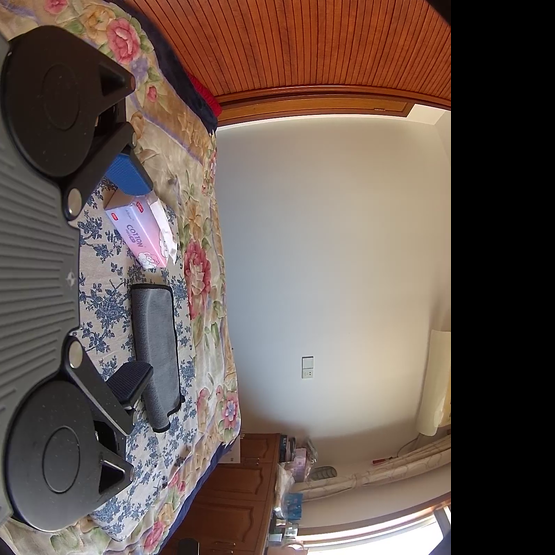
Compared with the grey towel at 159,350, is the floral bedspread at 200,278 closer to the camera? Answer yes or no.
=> No.
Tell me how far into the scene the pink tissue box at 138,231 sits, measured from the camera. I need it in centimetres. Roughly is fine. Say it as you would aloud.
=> Forty-two centimetres.
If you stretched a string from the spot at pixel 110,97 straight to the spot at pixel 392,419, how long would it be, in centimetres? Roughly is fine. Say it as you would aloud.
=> Two hundred forty-six centimetres.
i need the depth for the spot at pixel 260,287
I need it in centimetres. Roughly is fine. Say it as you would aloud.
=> One hundred eighty-six centimetres.
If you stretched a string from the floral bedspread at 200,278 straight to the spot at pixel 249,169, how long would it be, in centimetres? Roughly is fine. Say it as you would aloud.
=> One hundred twenty-nine centimetres.
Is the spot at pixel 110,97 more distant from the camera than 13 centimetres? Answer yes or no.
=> No.
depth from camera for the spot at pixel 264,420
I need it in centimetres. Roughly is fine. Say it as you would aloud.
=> One hundred eighty-five centimetres.
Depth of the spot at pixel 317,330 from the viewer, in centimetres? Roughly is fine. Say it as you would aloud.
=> One hundred seventy-four centimetres.
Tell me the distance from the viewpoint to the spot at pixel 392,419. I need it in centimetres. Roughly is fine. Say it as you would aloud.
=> One hundred fifty-two centimetres.
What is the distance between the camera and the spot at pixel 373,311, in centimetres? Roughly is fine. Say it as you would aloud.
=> One hundred sixty-one centimetres.
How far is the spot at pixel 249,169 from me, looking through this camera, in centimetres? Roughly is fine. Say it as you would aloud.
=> One hundred eighty-six centimetres.
